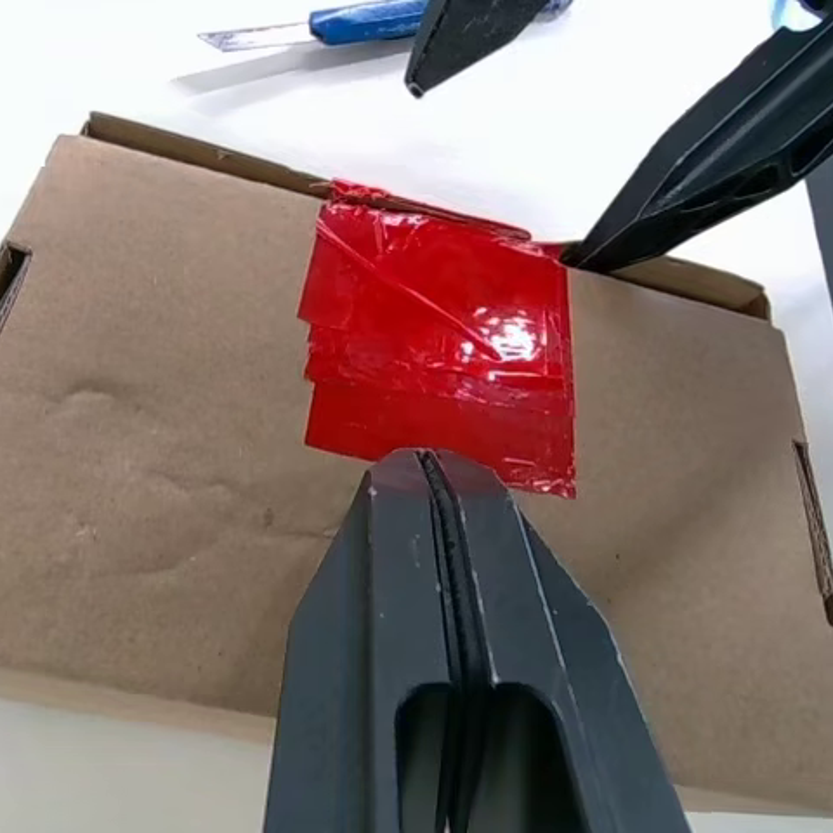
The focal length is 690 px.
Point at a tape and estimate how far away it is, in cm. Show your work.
Location: (438, 349)
Opposite edges: (299, 311), (572, 364)
Size in pixels = √((572 − 299)² + (364 − 311)²) = 278 px
Physical size ≈ 5.0 cm
Depth = focal length × physical size / size in pixels = 690 × 5.0 / 278 = 12.4 cm
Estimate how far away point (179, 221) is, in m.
0.118
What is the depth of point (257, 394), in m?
0.106
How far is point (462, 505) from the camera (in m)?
0.074
